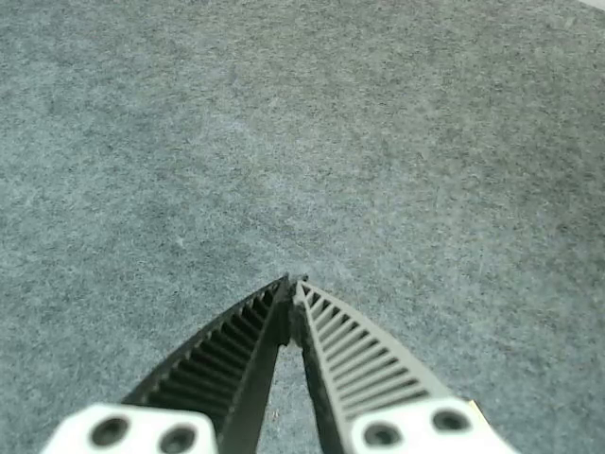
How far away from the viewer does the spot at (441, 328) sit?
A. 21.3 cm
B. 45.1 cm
A.
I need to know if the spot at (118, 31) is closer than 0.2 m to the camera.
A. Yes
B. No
B.
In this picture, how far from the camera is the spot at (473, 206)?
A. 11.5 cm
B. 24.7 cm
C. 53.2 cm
B.
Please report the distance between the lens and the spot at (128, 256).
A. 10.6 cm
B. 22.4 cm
B.
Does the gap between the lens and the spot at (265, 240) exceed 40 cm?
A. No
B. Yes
A.
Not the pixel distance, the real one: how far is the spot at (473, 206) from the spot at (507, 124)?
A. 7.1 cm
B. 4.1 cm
A.
